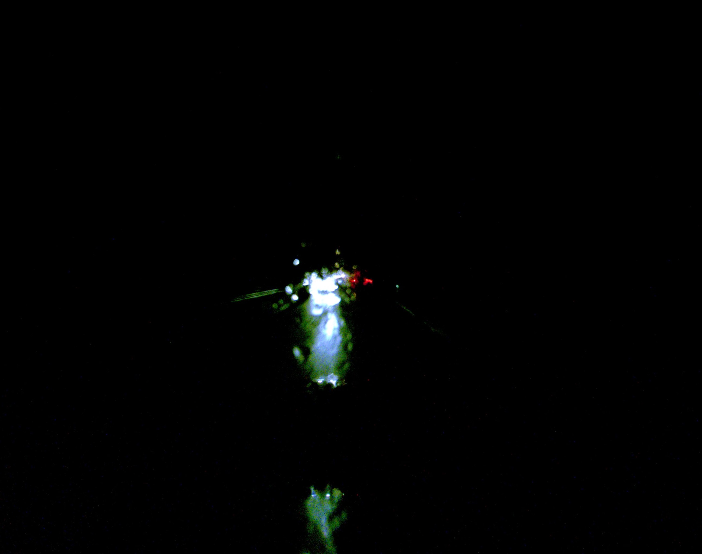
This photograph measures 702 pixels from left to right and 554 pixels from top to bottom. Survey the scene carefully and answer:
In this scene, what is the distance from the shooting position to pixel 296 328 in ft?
24.1

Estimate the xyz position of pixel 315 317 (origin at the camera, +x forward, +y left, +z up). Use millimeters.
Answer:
(9543, 1472, -1509)

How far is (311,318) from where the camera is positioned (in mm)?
9206

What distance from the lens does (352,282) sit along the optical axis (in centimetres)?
3128

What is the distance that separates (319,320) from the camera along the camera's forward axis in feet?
28.6

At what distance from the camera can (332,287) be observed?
25.8m

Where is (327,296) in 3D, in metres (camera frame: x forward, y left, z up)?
(25.64, 2.78, -2.02)

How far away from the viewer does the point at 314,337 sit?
6.48 metres

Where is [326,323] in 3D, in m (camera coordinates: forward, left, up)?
(7.99, 0.90, -1.45)

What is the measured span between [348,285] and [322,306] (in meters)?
19.0

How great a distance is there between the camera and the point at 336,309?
1177 centimetres

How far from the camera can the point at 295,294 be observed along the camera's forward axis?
22.7m

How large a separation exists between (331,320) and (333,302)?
17.7 ft

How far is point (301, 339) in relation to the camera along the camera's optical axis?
6468mm
